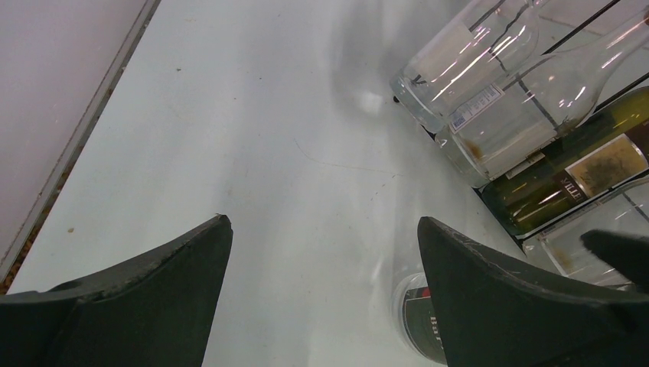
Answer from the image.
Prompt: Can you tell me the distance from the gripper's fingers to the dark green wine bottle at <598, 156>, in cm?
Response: Something like 33.8 cm.

